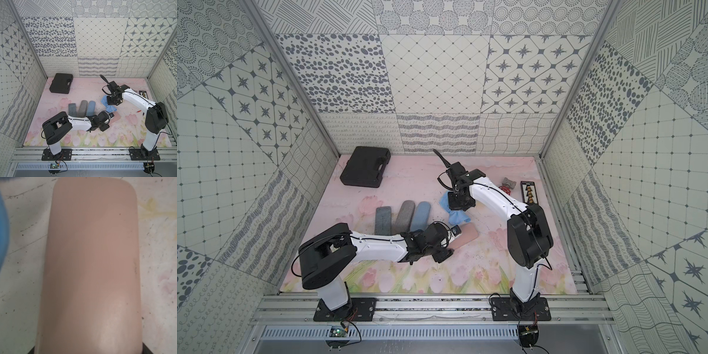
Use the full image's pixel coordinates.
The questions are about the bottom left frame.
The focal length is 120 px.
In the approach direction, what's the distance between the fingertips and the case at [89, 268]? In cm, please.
About 1.4 centimetres.

